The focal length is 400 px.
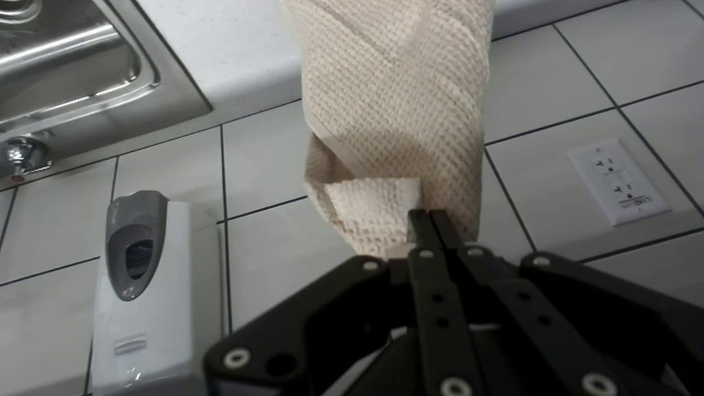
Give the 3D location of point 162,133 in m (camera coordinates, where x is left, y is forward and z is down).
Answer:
(0.338, 0.712, -0.115)

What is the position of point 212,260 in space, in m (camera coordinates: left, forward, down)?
(0.188, 0.537, 0.082)

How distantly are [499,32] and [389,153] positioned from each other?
58.8 centimetres

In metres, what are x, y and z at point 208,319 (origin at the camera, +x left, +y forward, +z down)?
(0.174, 0.482, 0.144)

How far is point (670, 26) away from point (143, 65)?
0.808 m

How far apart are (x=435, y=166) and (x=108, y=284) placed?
0.455 meters

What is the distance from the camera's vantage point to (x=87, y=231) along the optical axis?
635mm

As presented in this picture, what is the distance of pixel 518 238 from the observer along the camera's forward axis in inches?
18.91

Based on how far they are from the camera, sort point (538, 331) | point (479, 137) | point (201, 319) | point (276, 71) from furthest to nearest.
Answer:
point (276, 71) > point (201, 319) > point (479, 137) > point (538, 331)

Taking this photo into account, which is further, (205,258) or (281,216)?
(281,216)

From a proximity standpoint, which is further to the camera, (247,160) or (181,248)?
(247,160)

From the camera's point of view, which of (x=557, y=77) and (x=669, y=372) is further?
(x=557, y=77)

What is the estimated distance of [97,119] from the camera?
67.5 centimetres

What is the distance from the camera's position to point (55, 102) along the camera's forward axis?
65.0 cm

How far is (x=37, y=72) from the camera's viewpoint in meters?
0.609

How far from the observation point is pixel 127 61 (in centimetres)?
60.7

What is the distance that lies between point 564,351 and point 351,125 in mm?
127

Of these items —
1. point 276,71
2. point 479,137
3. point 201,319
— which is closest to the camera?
point 479,137

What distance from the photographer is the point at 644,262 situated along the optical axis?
44.3cm

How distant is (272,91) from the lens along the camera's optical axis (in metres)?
0.693

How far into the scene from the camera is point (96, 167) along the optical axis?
2.322 ft

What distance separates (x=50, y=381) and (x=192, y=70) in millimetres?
470

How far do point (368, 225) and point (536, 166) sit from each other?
0.427 m
